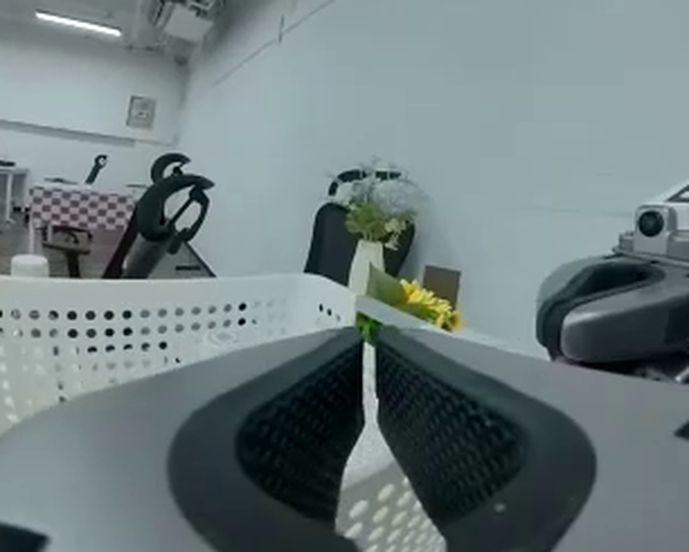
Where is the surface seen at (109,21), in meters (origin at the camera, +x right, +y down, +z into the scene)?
(-3.759, -3.518, 3.648)

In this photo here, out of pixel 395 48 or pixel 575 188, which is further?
pixel 395 48

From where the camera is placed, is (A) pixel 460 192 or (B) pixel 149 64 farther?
(B) pixel 149 64

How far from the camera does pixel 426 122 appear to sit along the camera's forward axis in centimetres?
111.6

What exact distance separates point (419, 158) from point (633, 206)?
72.5 centimetres

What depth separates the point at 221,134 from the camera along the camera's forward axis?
3.263 metres

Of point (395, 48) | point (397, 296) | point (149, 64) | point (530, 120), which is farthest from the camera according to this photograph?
point (149, 64)

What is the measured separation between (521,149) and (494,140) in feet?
0.321

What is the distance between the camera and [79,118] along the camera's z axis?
4.373 meters

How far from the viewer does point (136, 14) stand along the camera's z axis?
3.213 m

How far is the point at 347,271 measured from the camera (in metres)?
1.312

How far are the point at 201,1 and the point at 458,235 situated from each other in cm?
359.3

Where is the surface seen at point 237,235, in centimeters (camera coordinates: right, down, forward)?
(-90.1, -31.2, 283.7)

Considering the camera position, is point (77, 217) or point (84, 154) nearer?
point (77, 217)

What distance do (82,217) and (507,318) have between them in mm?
3624

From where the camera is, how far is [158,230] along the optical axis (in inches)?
26.16

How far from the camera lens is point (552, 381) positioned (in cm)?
7.0

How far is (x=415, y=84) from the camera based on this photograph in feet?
3.700

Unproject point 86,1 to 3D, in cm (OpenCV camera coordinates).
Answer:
(-401.8, -364.9, 327.5)

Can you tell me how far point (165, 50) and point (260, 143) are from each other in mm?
4317

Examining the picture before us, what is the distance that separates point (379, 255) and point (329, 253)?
2.321 ft

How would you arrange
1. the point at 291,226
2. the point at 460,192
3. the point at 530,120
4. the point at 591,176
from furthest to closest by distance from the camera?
the point at 291,226, the point at 460,192, the point at 530,120, the point at 591,176

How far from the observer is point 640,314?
0.125 meters
